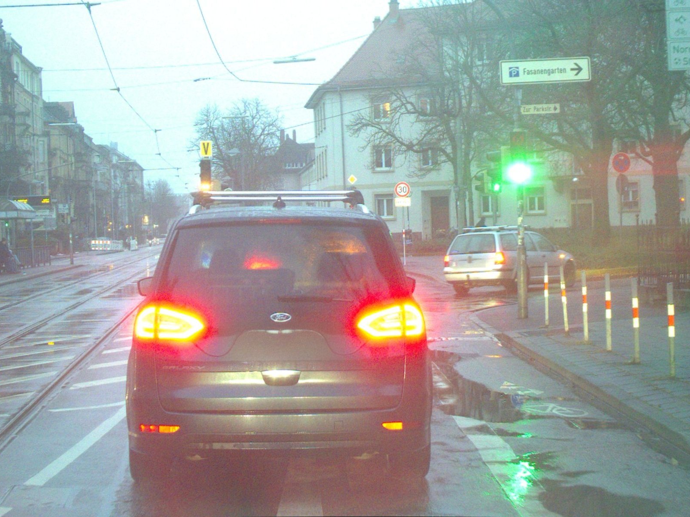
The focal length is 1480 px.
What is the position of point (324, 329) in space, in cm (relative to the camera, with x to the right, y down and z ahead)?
(-11, 38, 807)

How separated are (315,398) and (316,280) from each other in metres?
0.64

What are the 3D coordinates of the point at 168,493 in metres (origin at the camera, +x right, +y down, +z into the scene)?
(-0.96, 1.27, 8.03)

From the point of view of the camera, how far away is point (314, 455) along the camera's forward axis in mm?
8024

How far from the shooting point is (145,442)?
8024mm

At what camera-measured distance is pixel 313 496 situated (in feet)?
27.3

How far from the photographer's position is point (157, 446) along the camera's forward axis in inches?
318

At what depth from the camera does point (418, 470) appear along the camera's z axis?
8.23m

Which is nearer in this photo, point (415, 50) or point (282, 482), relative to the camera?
point (282, 482)

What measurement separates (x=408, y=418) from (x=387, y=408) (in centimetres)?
16

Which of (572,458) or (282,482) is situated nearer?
(282,482)

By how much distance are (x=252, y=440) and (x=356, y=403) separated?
1.99ft

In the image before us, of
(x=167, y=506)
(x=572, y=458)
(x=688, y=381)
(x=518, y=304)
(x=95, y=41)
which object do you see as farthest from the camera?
(x=95, y=41)

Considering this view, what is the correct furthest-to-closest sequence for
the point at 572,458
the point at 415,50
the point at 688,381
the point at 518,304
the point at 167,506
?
the point at 518,304, the point at 415,50, the point at 688,381, the point at 572,458, the point at 167,506

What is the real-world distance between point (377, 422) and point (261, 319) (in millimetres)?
839

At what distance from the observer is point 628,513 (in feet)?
26.5

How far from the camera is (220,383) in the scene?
26.3 ft

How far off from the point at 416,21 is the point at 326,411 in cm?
1682

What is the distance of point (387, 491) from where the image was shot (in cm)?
810

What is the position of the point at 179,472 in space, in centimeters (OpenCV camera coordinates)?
(-90, 116, 806)

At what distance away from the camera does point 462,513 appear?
8097 mm

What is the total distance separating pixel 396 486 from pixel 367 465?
51 centimetres
